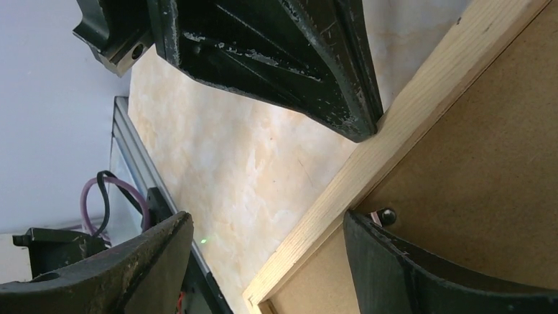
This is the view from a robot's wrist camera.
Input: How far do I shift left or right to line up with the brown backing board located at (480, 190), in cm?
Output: right: 7.5 cm
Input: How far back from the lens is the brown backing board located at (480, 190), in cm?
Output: about 10.7 cm
